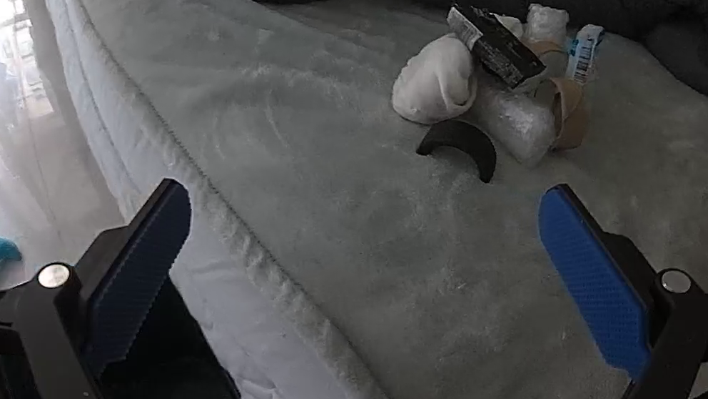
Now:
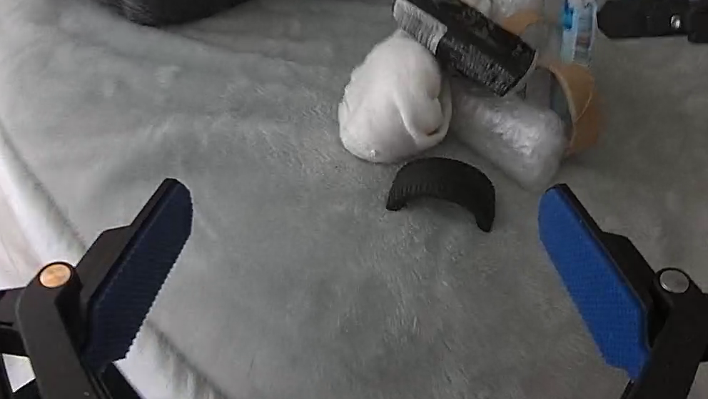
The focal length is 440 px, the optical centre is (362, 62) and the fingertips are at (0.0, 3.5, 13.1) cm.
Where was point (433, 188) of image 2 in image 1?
[453, 141]
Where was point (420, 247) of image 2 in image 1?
[435, 180]
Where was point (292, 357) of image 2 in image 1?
[329, 231]
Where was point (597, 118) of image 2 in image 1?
[586, 129]
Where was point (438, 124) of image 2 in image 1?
[465, 98]
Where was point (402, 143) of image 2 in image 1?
[437, 107]
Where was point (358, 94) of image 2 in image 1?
[411, 71]
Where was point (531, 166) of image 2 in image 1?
[525, 141]
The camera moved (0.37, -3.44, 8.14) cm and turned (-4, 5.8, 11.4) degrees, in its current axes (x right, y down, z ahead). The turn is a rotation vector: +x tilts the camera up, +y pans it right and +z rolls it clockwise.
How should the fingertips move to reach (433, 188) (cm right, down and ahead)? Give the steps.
Match in image 1: (453, 141)
Lens distortion: small
With the camera's turn undone = (453, 141) rotated by (4, -5.8, -11.4) degrees = (417, 94)
Disparity in y = 94 - 188 = -94 px
Pixels from centre = 94 - 62 = 32 px
Depth = (focal length * move down - pixels from centre * move ahead) / disparity = (440 * (-3.44) - 32 * 8.14) / (-94) = (-1513.6 - 260.48) / (-94) = -1774.08 / (-94) = 18.9 cm
Right of the camera: about 3.2 cm
Down from the camera: about 5.6 cm
From the fingertips = (right, down, depth) - fingertips = (3.2, 5.6, 18.9) - (0.0, 3.5, 13.1) = (3.2, 2.1, 5.8) cm
Between the fingers? no
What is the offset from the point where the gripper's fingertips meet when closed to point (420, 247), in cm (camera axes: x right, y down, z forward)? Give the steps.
Match in image 1: (435, 180)
Lens distortion: too large to triangulate
Depth: about 17.3 cm
Right of the camera: about 2.5 cm
Down from the camera: about 7.8 cm
From the fingertips = (right, down, depth) - fingertips = (2.5, 7.8, 17.3) - (0.0, 3.5, 13.1) = (2.5, 4.3, 4.2) cm
Between the fingers? no
